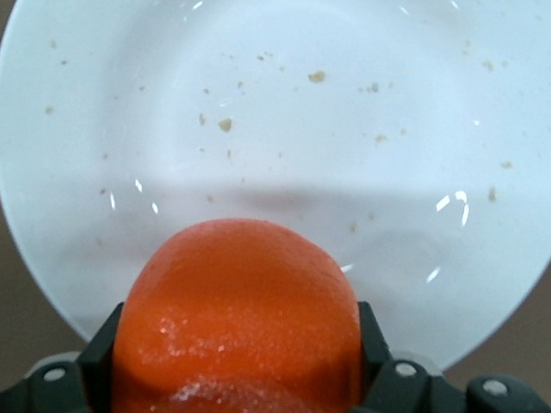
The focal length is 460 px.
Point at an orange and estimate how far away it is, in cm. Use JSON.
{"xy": [238, 332], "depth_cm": 10.8}
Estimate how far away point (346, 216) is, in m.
0.205
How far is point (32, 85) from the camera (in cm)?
16.5
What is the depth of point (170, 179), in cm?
19.4
